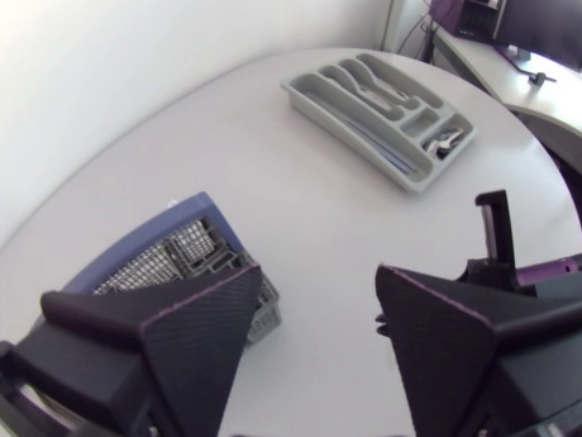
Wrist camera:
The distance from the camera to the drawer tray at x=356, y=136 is 0.472 m.
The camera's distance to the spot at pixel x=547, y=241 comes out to 0.397 m.
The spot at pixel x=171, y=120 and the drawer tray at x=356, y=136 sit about 0.407 m from each other.
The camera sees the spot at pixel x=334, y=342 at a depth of 0.345 m.
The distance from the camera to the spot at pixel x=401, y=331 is 0.081 m.
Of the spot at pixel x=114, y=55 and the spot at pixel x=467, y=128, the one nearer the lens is the spot at pixel x=114, y=55.
